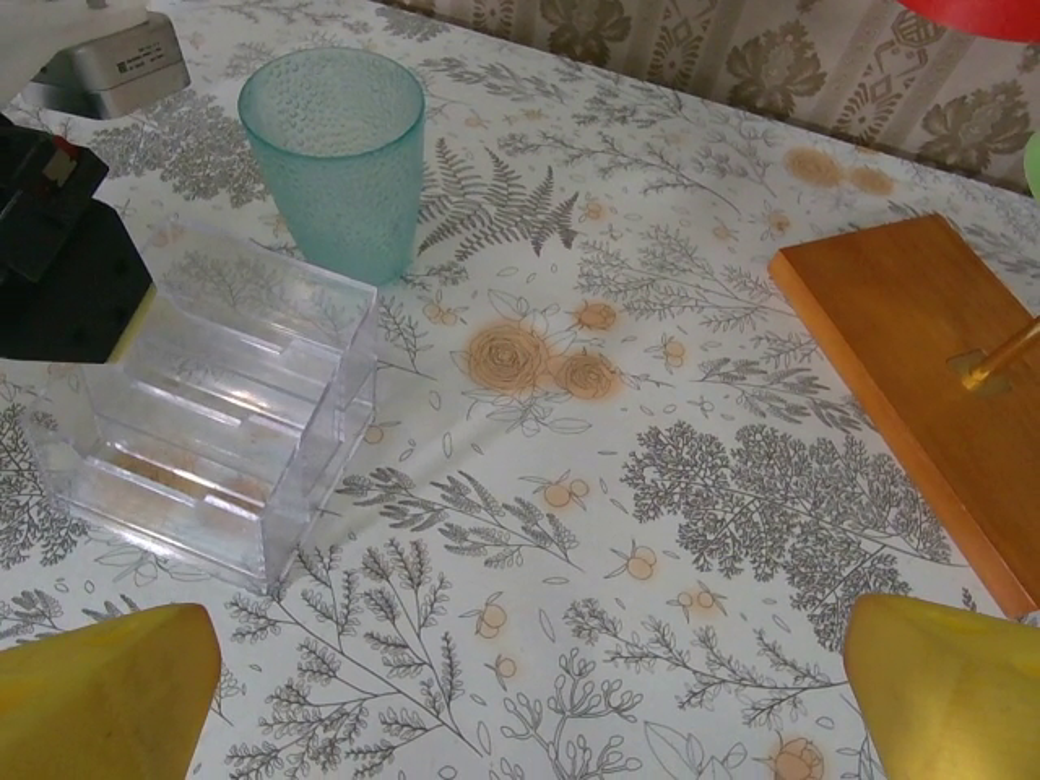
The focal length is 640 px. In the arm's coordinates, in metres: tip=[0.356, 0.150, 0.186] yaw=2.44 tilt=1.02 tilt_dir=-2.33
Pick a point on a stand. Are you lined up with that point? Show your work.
Stand: pixel (212, 407)
Going straight down, the gripper lands at: (488, 736)
Offset right in the image ≈ -0.131 m
Offset up in the image ≈ 0.137 m
Image right, in the arm's axes = (cos(yaw), sin(yaw)) = (cos(2.44), sin(2.44)) = (-0.764, 0.645)
Image up, in the arm's axes = (-sin(yaw), cos(yaw)) = (-0.645, -0.764)
Move = offset right × image right + offset up × image up = -0.131 × (-0.764, 0.645) + 0.137 × (-0.645, -0.764) = (0.012, -0.189) m
Target = tip + move = (0.356, 0.150) + (0.012, -0.189) = (0.368, -0.039) m
Length of the move = √(0.012² + (-0.189)²) = 0.189 m
Lined up (within 0.02 m)? 0.189 ≥ 0.02, so no
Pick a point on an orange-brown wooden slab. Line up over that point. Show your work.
Orange-brown wooden slab: pixel (918, 376)
Going straight down, the gripper lands at: (488, 736)
Offset right in the image ≈ 0.218 m
Offset up in the image ≈ 0.159 m
Image right, in the arm's axes = (cos(yaw), sin(yaw)) = (cos(2.44), sin(2.44)) = (-0.764, 0.645)
Image up, in the arm's axes = (-sin(yaw), cos(yaw)) = (-0.645, -0.764)
Move = offset right × image right + offset up × image up = 0.218 × (-0.764, 0.645) + 0.159 × (-0.645, -0.764) = (-0.269, 0.019) m
Target = tip + move = (0.356, 0.150) + (-0.269, 0.019) = (0.087, 0.169) m
Length of the move = √((-0.269)² + 0.019²) = 0.270 m
Lined up before the move (within 0.02 m)? 0.270 ≥ 0.02, so no
